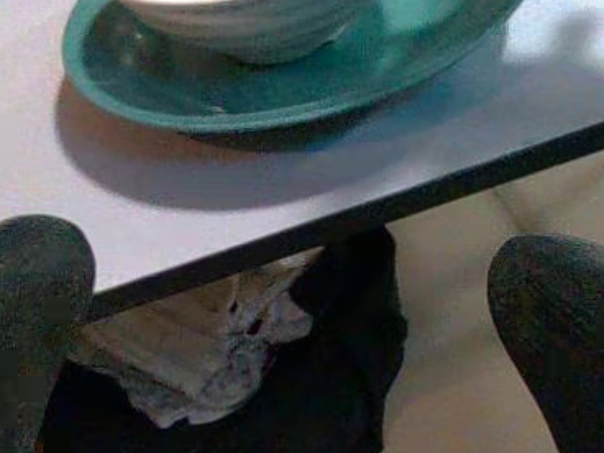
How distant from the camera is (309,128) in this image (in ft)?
0.880

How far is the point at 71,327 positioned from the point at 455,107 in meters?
0.200

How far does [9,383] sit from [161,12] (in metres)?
0.203

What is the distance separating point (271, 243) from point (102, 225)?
6.9 cm

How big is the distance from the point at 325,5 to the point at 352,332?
25.58 inches

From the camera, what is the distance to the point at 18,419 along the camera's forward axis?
0.077m

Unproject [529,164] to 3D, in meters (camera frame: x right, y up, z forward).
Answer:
(0.081, 0.022, 0.248)

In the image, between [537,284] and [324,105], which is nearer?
[537,284]

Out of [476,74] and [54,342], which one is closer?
[54,342]

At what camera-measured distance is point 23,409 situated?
3.07 inches

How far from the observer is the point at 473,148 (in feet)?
0.807

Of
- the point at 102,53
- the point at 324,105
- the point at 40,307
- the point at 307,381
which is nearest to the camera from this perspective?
the point at 40,307

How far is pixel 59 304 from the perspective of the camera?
0.294 feet

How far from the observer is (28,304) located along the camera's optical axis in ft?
0.253

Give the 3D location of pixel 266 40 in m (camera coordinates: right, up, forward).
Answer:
(-0.014, 0.074, 0.264)

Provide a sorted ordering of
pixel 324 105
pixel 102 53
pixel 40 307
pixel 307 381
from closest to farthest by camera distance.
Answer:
pixel 40 307, pixel 324 105, pixel 102 53, pixel 307 381

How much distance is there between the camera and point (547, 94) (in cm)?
25.8

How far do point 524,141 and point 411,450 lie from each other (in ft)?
2.358

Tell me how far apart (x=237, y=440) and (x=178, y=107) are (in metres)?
0.601

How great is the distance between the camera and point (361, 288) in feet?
2.859

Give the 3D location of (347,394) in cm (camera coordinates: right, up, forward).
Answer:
(5.4, -20.5, 83.5)

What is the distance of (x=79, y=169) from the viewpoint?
0.280 meters

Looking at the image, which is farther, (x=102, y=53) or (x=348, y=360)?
(x=348, y=360)
